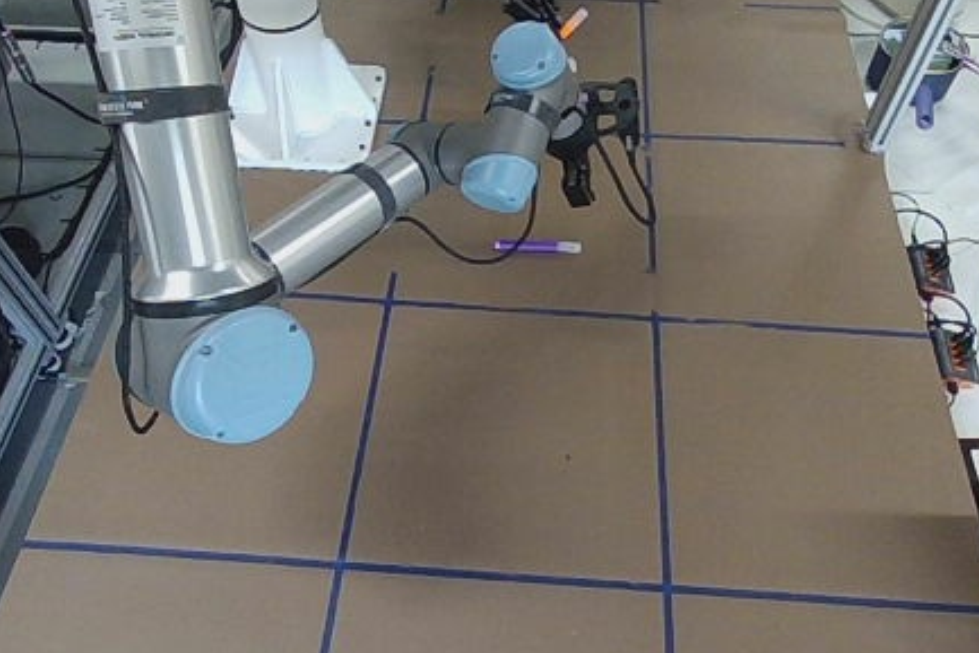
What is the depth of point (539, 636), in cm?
97.6
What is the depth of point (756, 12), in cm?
168.1
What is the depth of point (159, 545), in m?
1.038
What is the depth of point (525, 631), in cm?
97.8
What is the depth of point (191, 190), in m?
0.636
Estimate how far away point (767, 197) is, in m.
1.385
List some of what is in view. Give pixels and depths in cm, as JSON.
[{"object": "dark blue pot with lid", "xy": [939, 84], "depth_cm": 164.0}, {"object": "aluminium frame post", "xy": [948, 12], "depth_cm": 120.5}]
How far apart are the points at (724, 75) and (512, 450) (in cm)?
88.0
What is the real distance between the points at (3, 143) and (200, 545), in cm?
204.7
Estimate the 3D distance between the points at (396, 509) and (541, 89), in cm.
54.4
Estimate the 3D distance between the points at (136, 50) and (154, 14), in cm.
2.9
